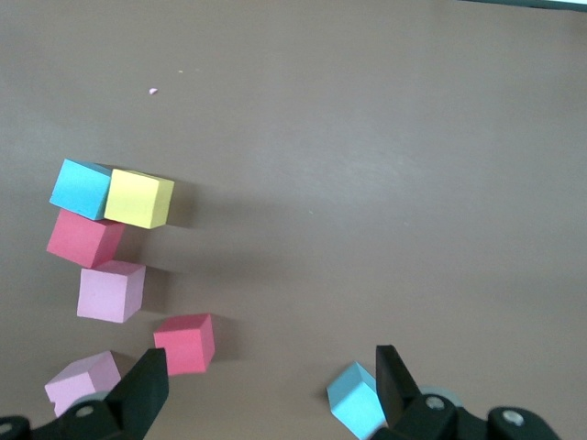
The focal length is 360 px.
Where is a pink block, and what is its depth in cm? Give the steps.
Pixel: (186, 336)
Edges: (181, 315), (187, 372)
Apparent size = sqrt((187 - 181)^2 + (372 - 315)^2) = 57 px
Physical size: about 7.6 cm
Depth = focal length * physical size / apparent size = 360 * 7.6 / 57 = 48.0 cm
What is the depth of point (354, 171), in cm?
49.5
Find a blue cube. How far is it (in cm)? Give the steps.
Pixel: (80, 192)
Edges: (56, 179), (106, 196)
Apparent size = sqrt((106 - 56)^2 + (196 - 179)^2) = 53 px
Physical size: about 6.3 cm
Depth = focal length * physical size / apparent size = 360 * 6.3 / 53 = 42.8 cm
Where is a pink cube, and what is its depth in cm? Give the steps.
Pixel: (111, 288)
Edges: (80, 287), (142, 294)
Apparent size = sqrt((142 - 80)^2 + (294 - 287)^2) = 62 px
Physical size: about 7.8 cm
Depth = focal length * physical size / apparent size = 360 * 7.8 / 62 = 45.3 cm
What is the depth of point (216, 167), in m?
0.491
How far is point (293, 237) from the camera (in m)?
0.502
